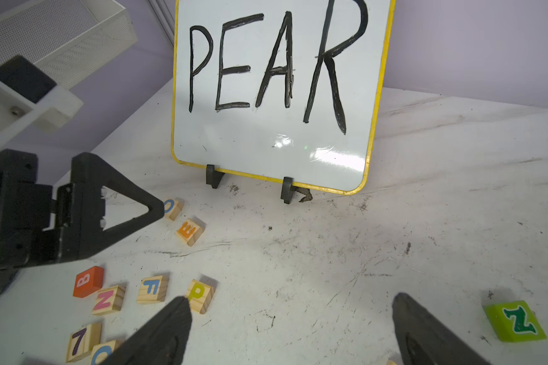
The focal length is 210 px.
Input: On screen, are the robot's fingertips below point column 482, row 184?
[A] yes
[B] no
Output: A
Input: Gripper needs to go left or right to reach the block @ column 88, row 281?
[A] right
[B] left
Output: B
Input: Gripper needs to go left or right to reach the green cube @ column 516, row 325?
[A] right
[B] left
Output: A
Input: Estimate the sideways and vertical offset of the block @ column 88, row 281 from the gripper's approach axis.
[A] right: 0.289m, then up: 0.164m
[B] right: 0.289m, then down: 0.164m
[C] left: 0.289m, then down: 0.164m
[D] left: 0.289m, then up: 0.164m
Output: C
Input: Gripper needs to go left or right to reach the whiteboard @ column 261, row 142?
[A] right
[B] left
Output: B
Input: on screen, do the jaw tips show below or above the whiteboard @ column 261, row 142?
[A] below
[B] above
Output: A
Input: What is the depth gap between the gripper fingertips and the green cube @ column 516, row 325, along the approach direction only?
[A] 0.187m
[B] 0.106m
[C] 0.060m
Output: C
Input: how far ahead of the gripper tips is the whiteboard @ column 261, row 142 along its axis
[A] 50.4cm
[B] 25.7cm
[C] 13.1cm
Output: B
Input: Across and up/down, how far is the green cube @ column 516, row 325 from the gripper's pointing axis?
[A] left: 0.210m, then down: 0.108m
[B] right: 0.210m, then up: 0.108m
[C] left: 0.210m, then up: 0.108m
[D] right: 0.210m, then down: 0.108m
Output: D
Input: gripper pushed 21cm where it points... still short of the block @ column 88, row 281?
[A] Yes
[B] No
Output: B
